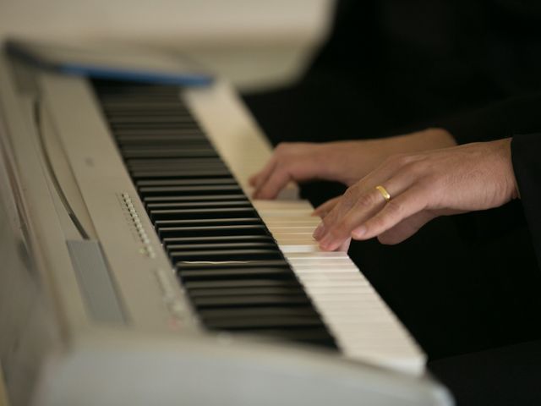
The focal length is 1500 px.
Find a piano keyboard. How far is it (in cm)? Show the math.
Position in the image: (243, 238)
Edges: (94, 84), (421, 370)
Apparent size = √((421 - 94)² + (370 - 84)²) = 434 px
Real size ≈ 60.0 cm
Depth = focal length · real size / apparent size = 1500 · 60.0 / 434 = 207.4 cm
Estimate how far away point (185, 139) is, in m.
2.635
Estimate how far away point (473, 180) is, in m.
2.062
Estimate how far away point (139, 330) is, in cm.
176.7
